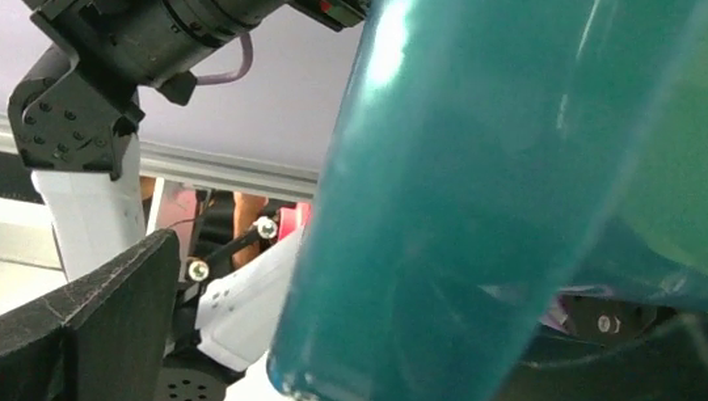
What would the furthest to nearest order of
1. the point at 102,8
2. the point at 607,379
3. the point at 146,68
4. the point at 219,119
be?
the point at 219,119
the point at 146,68
the point at 102,8
the point at 607,379

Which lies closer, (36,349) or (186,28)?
(36,349)

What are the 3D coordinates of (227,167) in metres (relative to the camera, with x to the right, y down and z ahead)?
(-0.162, -0.043, 0.712)

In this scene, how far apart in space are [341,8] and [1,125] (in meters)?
0.57

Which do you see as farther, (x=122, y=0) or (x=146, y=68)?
(x=146, y=68)

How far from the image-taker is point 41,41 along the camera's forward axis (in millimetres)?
602

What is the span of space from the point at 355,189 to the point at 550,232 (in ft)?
0.07

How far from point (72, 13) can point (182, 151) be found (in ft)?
1.44

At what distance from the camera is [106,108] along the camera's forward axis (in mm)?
297

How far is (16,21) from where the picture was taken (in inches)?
23.06

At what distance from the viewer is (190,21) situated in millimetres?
277

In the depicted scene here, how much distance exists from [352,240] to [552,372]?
25 millimetres

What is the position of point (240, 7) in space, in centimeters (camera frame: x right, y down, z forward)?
(-5.6, -9.5, 27.1)

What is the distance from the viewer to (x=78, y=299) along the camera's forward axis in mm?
92

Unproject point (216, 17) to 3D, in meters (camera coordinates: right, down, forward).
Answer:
(-0.069, -0.091, 0.274)

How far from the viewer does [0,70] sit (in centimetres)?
62.3

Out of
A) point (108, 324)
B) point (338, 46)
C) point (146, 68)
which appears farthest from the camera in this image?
point (338, 46)

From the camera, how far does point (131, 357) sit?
10.6 centimetres

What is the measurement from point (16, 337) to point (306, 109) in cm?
62.9

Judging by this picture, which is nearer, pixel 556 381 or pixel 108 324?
pixel 556 381

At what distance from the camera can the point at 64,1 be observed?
0.890 ft

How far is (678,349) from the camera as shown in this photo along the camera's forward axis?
0.124ft
